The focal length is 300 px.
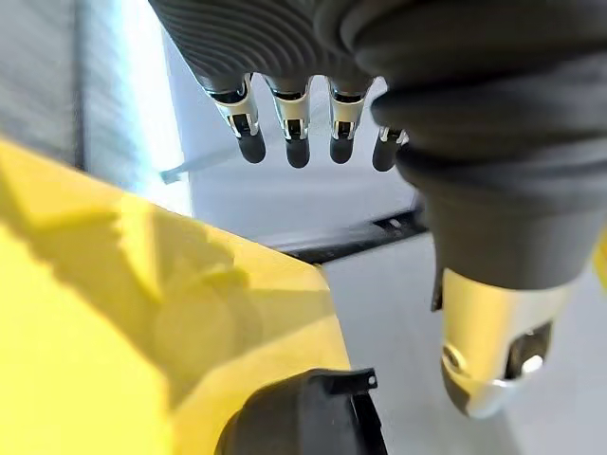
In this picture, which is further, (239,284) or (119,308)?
(239,284)

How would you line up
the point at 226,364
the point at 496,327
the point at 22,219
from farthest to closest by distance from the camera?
the point at 226,364 > the point at 22,219 > the point at 496,327

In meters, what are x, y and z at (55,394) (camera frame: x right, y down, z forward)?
(-0.082, 0.048, 0.095)

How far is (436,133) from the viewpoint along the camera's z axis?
0.056 metres

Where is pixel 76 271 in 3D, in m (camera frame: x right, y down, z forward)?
(-0.085, 0.010, 0.108)

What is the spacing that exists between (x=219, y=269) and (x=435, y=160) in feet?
0.446

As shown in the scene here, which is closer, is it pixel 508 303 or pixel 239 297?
pixel 508 303

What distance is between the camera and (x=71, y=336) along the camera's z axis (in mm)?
102

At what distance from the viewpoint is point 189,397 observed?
126mm

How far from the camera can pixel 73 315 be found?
10.3cm

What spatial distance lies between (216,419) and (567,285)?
135mm

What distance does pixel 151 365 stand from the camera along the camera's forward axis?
0.119m

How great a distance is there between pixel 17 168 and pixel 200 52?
81 millimetres

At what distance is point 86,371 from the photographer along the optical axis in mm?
104

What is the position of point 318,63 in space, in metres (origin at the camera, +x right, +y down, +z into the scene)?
(0.002, -0.048, 0.079)

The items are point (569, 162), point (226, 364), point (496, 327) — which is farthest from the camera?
point (226, 364)

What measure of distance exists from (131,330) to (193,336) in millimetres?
29

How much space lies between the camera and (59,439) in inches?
3.58

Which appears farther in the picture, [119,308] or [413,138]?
[119,308]

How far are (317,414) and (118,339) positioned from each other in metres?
0.080

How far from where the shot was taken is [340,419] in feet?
0.414

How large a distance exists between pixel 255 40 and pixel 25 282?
0.105 meters

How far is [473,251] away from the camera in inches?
2.56
